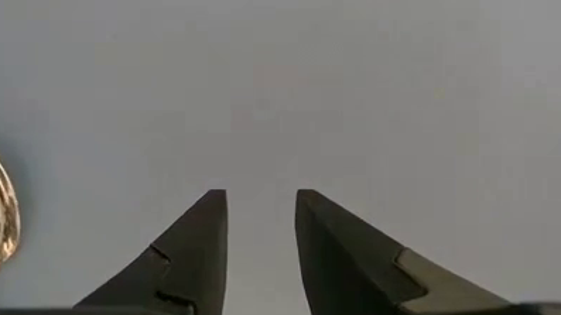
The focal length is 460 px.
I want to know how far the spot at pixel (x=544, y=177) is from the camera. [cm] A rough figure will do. Close to 19cm.
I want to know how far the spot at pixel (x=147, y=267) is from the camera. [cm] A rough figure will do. Close to 7cm.
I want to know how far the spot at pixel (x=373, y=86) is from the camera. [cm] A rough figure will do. Close to 18cm.
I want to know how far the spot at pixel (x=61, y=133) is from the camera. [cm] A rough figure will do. Close to 19cm.
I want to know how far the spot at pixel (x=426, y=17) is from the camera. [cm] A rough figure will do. Close to 18cm.
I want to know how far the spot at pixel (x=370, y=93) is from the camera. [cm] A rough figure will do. Close to 19cm.
